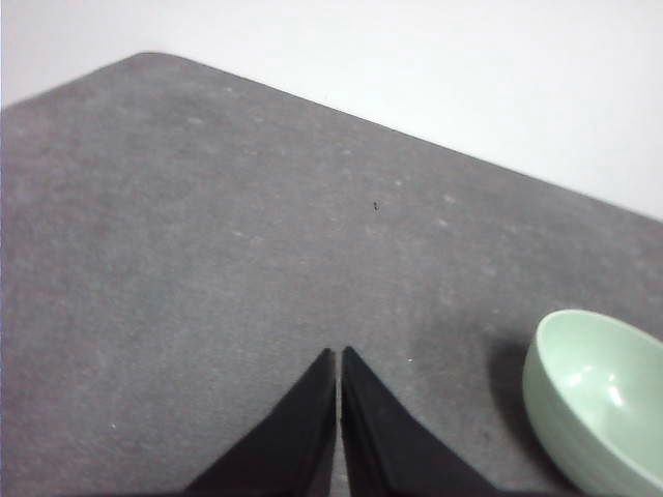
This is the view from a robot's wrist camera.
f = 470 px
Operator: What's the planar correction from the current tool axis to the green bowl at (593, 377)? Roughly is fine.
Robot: It's 17 centimetres right and 13 centimetres down.
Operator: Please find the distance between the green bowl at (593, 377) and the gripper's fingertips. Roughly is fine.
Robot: 27 centimetres in a straight line.
